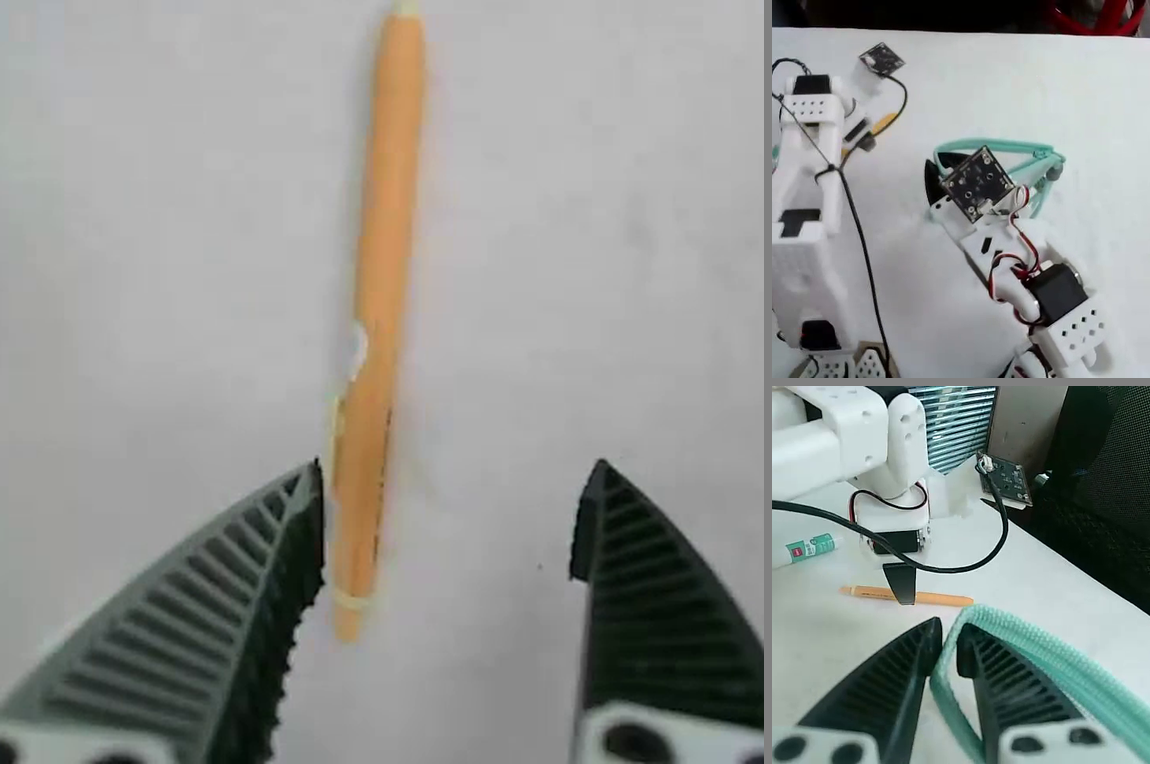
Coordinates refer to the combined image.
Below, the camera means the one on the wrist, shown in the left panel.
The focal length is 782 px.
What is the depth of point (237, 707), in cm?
8.6
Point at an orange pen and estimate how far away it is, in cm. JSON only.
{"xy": [381, 261], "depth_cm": 17.2}
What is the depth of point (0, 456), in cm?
21.5
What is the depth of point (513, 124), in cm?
17.1
